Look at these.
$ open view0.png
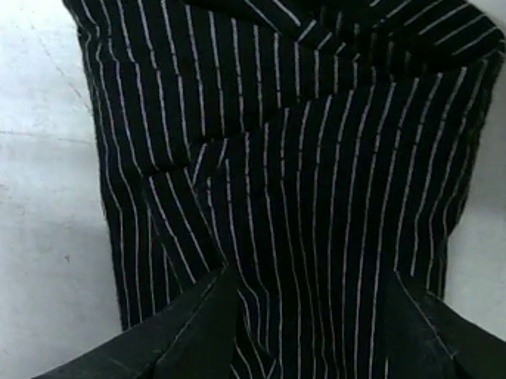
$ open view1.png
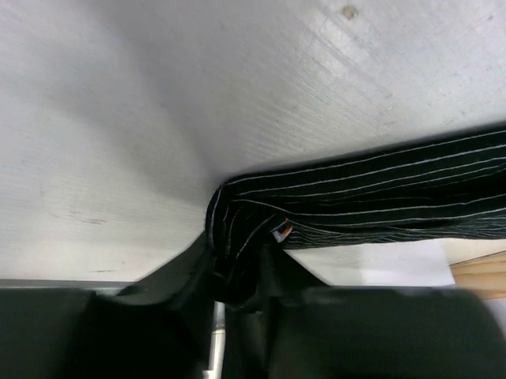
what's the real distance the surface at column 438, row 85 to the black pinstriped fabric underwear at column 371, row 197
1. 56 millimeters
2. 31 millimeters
1
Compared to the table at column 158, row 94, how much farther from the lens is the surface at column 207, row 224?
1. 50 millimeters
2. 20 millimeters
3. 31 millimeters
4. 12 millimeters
1
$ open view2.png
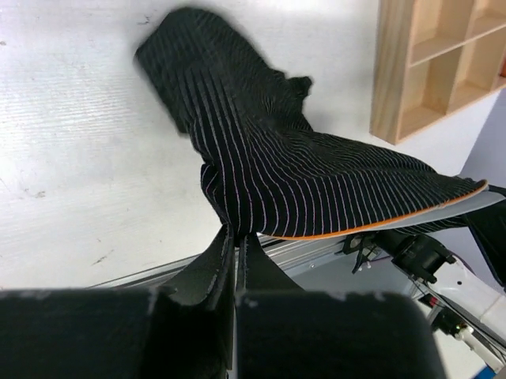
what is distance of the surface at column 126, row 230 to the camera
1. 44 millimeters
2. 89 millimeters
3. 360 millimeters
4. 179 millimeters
3
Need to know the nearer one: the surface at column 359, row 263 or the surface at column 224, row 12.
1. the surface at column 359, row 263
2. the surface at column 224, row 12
2
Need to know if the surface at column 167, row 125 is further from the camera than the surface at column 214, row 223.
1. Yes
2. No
2
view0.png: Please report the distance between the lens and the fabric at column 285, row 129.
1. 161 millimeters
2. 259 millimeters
1
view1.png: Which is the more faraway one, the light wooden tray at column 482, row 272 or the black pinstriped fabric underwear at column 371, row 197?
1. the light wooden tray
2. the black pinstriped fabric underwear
1
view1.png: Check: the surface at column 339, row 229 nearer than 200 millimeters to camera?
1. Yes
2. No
1
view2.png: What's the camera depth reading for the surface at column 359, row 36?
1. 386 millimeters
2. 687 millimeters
1
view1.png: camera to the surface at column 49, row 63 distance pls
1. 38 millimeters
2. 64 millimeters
2
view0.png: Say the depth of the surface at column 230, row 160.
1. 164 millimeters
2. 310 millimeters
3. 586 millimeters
1
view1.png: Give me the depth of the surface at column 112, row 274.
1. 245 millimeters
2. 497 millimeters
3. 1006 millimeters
1
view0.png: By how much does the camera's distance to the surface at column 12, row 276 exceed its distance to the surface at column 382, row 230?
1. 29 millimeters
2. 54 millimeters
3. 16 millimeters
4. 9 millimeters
2
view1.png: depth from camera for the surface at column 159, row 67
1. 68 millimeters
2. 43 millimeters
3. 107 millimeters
1
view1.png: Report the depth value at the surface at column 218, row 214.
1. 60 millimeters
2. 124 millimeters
2
